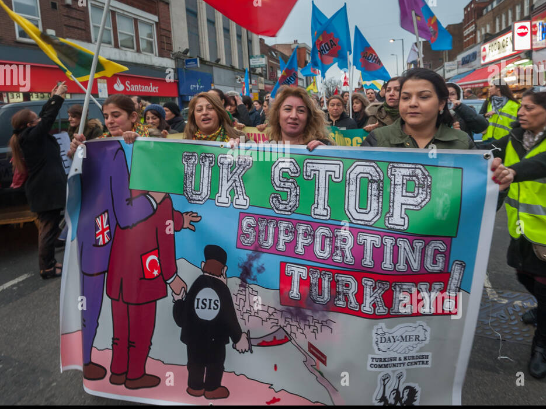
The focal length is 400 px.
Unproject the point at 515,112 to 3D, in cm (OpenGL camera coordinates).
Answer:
(320, 123, -542)

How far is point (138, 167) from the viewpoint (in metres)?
2.51

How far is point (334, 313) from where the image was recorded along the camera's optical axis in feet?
7.07

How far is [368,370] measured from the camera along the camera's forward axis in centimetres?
211

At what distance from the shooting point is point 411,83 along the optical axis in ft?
7.98

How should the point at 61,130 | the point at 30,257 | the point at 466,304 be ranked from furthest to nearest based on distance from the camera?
the point at 61,130 > the point at 30,257 > the point at 466,304

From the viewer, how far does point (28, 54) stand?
14275mm

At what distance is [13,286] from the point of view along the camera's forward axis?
4.37 meters

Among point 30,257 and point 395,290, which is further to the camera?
point 30,257

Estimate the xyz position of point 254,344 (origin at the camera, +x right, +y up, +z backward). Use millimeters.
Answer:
(-101, -760, -2257)

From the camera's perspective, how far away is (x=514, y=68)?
2552 cm

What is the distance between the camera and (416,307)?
2122mm

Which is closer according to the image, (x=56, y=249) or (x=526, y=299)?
(x=526, y=299)

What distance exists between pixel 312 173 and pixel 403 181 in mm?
490

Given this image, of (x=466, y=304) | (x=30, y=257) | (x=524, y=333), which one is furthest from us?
(x=30, y=257)

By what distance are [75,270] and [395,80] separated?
4816 mm

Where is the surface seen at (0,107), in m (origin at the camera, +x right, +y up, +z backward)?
(-3.62, 1.28, -5.17)

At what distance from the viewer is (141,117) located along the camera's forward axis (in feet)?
27.1

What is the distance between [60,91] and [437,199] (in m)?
3.32

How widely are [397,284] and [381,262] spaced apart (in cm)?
13

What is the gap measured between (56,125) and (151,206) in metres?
4.74

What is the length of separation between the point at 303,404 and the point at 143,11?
78.7 ft
